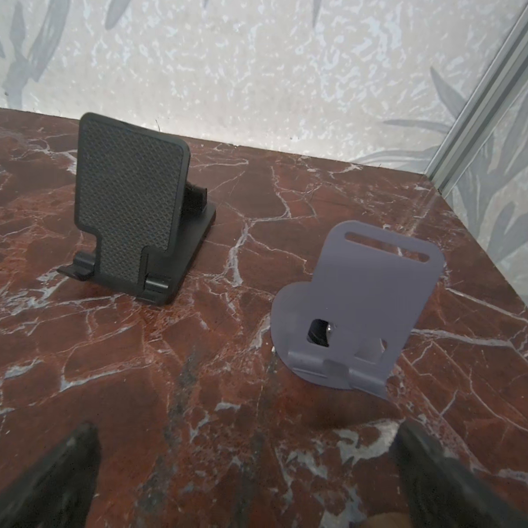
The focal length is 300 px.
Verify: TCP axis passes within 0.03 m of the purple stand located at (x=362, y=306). No
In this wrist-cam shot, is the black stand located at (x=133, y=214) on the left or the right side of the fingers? Left
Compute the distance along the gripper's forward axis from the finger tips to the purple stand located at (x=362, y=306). Around 0.072 m
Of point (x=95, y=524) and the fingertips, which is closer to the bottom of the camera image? Point (x=95, y=524)
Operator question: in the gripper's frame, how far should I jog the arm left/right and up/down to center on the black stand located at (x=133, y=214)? Left 0.066 m, up 0.031 m
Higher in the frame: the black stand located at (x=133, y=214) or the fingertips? The black stand located at (x=133, y=214)
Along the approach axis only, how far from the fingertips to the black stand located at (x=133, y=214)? Around 0.118 m
